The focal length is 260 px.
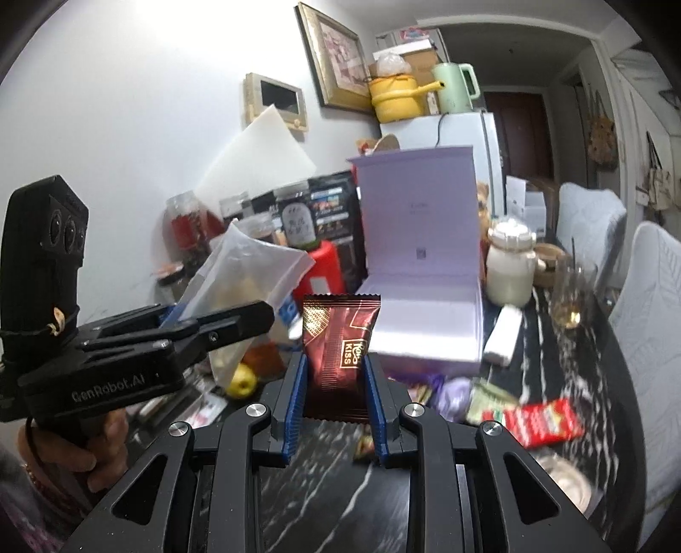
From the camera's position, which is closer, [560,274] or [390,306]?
[560,274]

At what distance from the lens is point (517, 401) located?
0.23 m

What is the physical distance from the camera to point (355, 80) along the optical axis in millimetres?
865

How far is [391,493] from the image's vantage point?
199 mm

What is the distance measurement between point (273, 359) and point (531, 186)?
34.87 inches

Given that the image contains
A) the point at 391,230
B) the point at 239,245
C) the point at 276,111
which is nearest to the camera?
the point at 239,245

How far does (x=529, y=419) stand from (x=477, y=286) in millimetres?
260

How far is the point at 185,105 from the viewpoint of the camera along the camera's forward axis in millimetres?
377

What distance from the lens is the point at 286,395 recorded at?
86 mm

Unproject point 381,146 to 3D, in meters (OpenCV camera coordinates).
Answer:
(0.132, -0.408, 0.656)

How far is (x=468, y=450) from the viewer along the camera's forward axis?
6.1 centimetres

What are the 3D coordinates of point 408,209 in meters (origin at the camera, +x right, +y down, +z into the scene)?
(0.133, -0.147, 0.448)

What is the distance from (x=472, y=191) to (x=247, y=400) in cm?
49.9

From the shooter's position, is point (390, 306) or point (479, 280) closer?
point (479, 280)

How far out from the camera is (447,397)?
25.1cm

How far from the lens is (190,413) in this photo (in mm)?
324

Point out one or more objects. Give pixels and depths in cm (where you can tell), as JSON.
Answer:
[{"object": "white jar", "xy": [511, 264], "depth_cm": 36.8}, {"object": "dark red snack packet", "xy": [339, 353], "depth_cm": 12.1}, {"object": "table", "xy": [341, 489], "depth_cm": 21.5}, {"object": "glass", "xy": [570, 294]}, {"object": "zip bag", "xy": [247, 272], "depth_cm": 15.0}, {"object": "open lilac box", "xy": [426, 255], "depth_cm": 46.2}]

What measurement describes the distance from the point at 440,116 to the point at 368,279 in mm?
848
